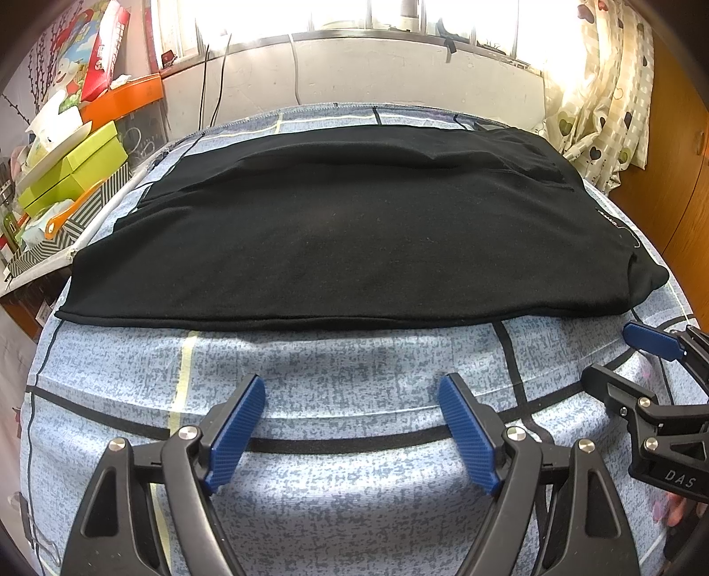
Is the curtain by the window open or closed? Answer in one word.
Open
Measure how far the point seen at <355, 510> and the spot at <167, 202> are from each other. Use centimeters.
Roughly 28.8 cm.
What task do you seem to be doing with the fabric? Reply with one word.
Folding
So is the point seen at <355, 510> further from the camera than 3.5 cm, would you say? Return a boolean.
True
Tell me the distance between the spot at <205, 117> and the spot at <365, 293>. Use centimeters.
Roughly 71.4 cm.
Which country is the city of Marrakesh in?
Marrakesh is in Morocco.
Straight-line distance, the spot at <473, 316> to the spot at <260, 200>, in centimeters?
Roughly 18.6 cm.
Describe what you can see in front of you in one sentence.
A black piece of fabric lies on a blue patterned cloth with dark stripes, with gripper fingers with blue pads in the foreground and a bright window behind.
